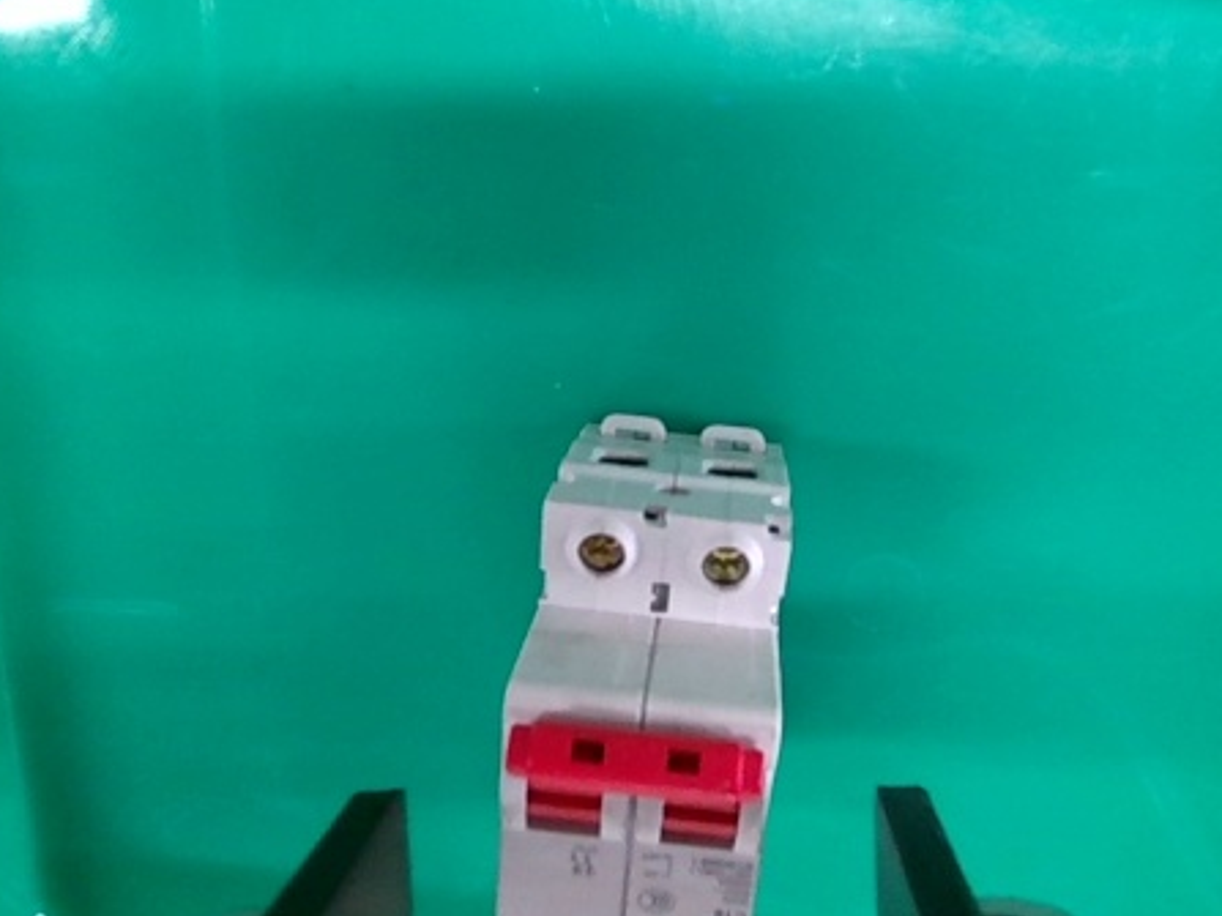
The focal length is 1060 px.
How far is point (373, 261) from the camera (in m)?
0.181
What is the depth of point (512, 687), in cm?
13.5
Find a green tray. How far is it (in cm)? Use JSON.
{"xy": [1198, 329], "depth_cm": 17.9}
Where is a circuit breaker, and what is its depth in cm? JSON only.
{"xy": [646, 695], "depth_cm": 13.7}
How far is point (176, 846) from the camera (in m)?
0.225
